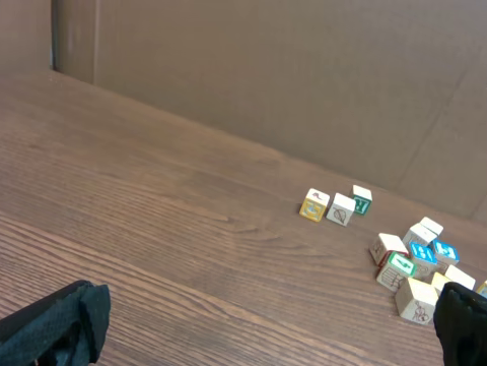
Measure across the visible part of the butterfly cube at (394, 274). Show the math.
True size ≈ 4.1 cm
Endpoints: (386, 287), (406, 258)
Size in the image = √((406 - 386)² + (287 - 258)²) = 35 px
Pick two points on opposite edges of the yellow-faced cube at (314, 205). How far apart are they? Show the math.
True size ≈ 3.8 cm
Endpoints: (309, 218), (320, 192)
Size in the image = √((320 - 309)² + (218 - 192)²) = 28 px
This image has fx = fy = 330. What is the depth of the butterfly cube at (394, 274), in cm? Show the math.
Distance = focal length × true size / size in the image = 330 × 4.1 / 35 = 38.7 cm
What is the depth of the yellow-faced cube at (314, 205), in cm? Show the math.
Distance = focal length × true size / size in the image = 330 × 3.8 / 28 = 44.8 cm
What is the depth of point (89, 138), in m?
0.48
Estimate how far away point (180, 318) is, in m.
0.27
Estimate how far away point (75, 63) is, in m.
0.70
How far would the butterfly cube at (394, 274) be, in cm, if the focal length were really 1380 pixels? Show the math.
Distance = focal length × true size / size in the image = 1380 × 4.1 / 35 = 161.7 cm
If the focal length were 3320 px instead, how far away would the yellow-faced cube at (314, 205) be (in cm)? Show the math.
Distance = focal length × true size / size in the image = 3320 × 3.8 / 28 = 450.6 cm
